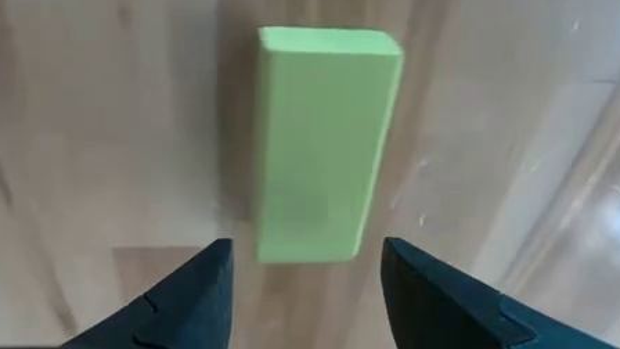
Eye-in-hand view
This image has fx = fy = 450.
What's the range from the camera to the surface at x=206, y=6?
It's 3.9 inches away.
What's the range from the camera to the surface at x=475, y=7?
It's 4.4 inches away.
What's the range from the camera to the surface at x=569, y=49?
It's 4.8 inches away.
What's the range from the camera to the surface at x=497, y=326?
It's 2.6 inches away.
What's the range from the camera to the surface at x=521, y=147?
It's 5.5 inches away.
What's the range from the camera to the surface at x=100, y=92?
It's 4.1 inches away.
